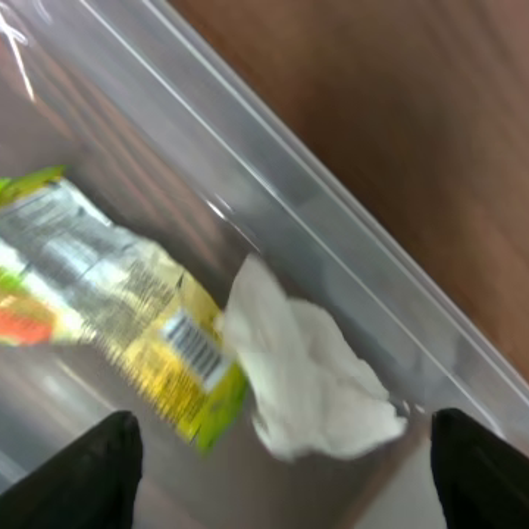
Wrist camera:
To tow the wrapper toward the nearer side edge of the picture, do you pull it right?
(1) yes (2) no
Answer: 2
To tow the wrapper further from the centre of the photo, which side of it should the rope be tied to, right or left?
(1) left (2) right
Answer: 1
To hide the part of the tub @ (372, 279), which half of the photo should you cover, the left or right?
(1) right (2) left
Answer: 1
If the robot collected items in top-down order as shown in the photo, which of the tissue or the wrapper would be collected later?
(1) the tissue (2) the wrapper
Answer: 1
